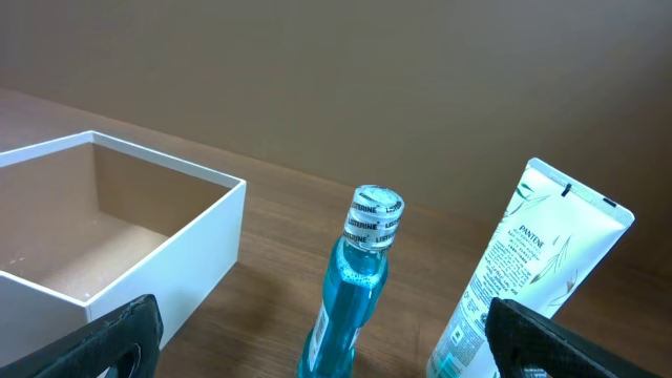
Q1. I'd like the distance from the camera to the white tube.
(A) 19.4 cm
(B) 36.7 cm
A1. (A)

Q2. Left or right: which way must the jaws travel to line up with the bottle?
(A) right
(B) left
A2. (A)

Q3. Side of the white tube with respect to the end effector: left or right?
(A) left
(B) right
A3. (B)

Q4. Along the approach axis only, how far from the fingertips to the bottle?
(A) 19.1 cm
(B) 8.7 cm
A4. (B)

